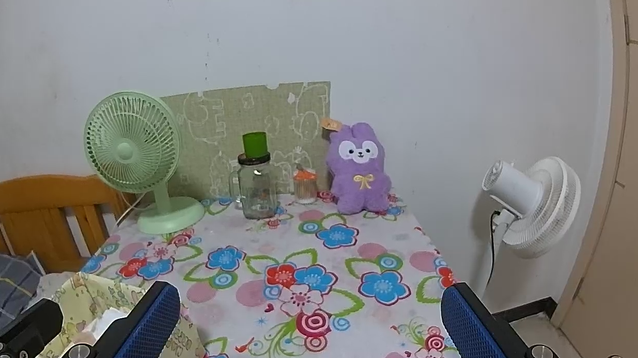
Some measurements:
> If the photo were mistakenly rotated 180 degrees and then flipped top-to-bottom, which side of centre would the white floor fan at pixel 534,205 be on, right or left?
left
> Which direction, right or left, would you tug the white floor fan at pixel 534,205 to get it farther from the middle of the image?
right
